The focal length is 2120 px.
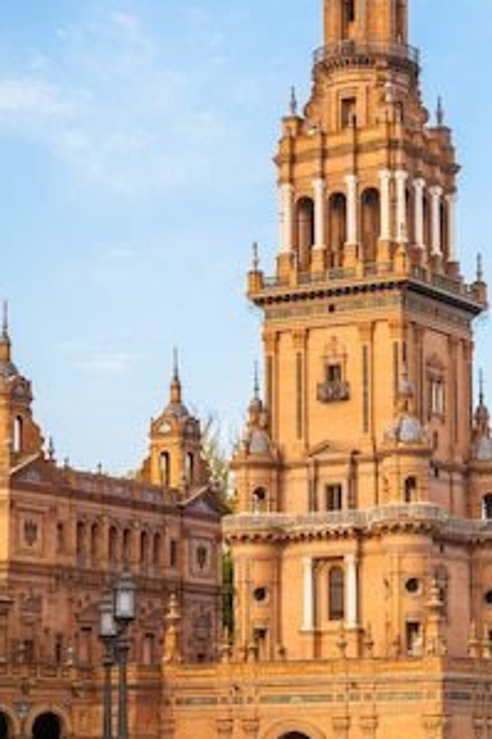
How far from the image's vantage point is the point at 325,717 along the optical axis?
7849cm

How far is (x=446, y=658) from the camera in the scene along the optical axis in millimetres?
76391

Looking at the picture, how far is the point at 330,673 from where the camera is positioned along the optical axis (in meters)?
78.7

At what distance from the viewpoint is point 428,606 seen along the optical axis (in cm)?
7797

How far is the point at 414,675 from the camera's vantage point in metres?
76.6

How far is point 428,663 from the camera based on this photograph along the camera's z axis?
76235mm

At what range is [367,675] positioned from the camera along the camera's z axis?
7778 centimetres

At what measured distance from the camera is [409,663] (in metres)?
76.8
